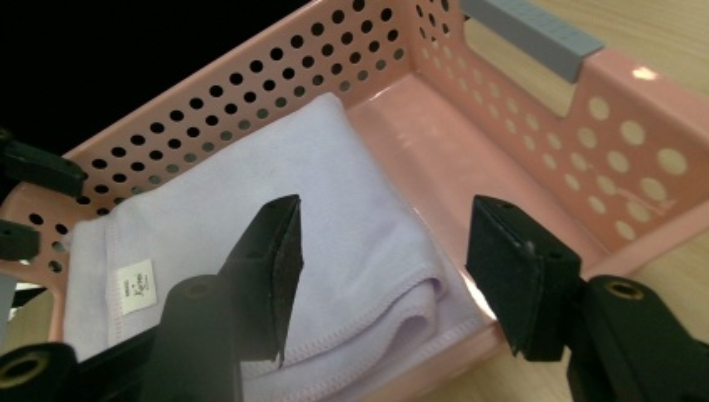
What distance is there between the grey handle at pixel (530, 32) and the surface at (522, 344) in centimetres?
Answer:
It's about 13.3 centimeters.
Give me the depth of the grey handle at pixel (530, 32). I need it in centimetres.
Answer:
About 15.2 centimeters.
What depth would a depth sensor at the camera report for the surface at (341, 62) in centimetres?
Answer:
25.1 centimeters, roughly.
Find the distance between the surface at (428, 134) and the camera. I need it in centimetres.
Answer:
The surface at (428, 134) sits about 24.2 centimeters away.
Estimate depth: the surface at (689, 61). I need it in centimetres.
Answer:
20.6 centimeters, roughly.
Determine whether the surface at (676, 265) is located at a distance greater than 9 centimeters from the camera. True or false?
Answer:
true
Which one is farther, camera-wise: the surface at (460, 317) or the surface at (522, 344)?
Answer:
The surface at (460, 317), I'd say.
